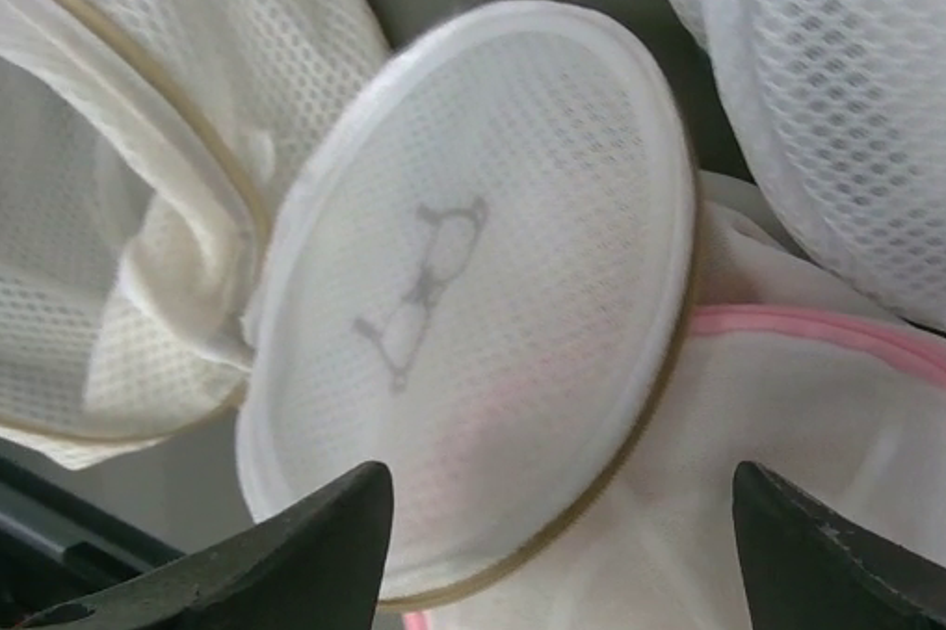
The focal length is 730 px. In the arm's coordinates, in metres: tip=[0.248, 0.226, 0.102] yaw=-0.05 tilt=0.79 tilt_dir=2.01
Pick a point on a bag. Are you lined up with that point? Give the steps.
Bag: at (173, 65)
Going straight down, the gripper lands at: (561, 478)
Gap right in the picture ≈ -0.156 m
Gap up in the picture ≈ 0.101 m
Picture right, in the arm's axes = (cos(yaw), sin(yaw)) = (cos(-0.05), sin(-0.05)) = (0.999, -0.050)
Picture up, in the arm's axes = (-sin(yaw), cos(yaw)) = (0.050, 0.999)
Move = gap right × picture right + gap up × picture up = -0.156 × (0.999, -0.050) + 0.101 × (0.050, 0.999) = (-0.151, 0.109) m
Target = tip + move = (0.248, 0.226) + (-0.151, 0.109) = (0.097, 0.335) m
Length of the move = √((-0.151)² + 0.109²) = 0.186 m
Lined up (within 0.02 m)? 0.186 ≥ 0.02, so no
